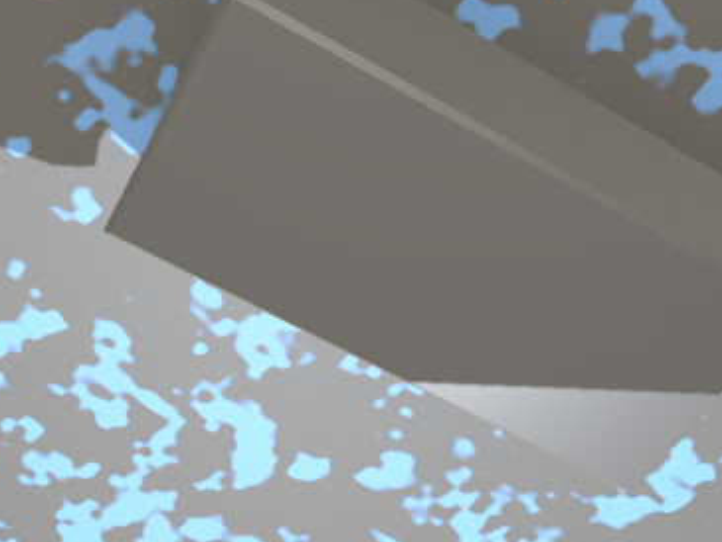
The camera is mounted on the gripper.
Say the depth of the block @ (453, 214).
(A) 162 millimetres
(B) 106 millimetres
B
Now find how far the spot at (214, 343) is from the spot at (182, 88).
(A) 73 millimetres
(B) 103 millimetres
(C) 147 millimetres
(D) 51 millimetres
D
Guess how far the spot at (182, 88) is from the lens.
(A) 197 millimetres
(B) 735 millimetres
(C) 381 millimetres
(D) 102 millimetres
D
From this vantage point, how far off is the spot at (121, 60)?
(A) 216 millimetres
(B) 126 millimetres
B
